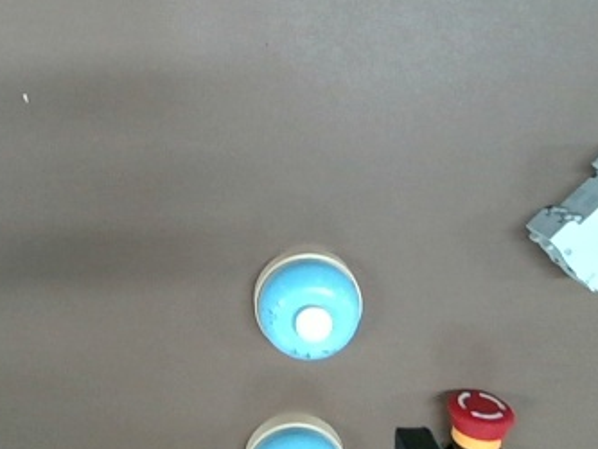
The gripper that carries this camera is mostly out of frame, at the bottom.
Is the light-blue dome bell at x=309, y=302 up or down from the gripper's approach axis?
Down.
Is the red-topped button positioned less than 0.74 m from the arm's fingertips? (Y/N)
Y.
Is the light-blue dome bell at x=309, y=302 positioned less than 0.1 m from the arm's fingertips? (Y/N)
N.
